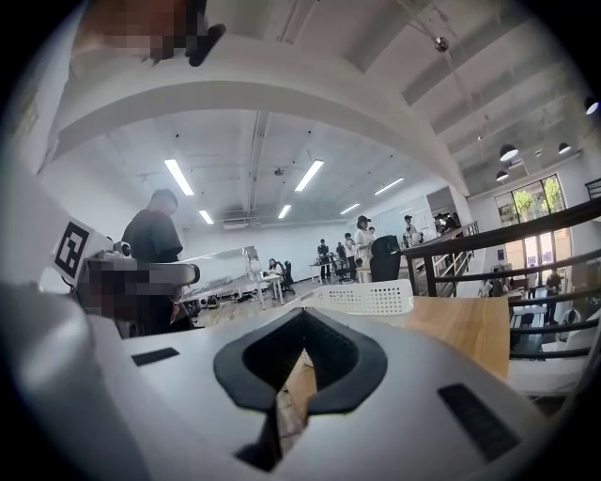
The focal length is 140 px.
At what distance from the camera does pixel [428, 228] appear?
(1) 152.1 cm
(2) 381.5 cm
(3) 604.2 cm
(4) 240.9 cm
(2)
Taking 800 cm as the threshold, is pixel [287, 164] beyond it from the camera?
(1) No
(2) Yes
(1)
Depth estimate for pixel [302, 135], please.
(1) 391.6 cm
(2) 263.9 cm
(2)
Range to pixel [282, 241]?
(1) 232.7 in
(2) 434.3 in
(1)
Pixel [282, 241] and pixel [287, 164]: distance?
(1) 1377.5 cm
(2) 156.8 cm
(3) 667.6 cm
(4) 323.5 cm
(4)
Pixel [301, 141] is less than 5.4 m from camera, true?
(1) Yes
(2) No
(1)
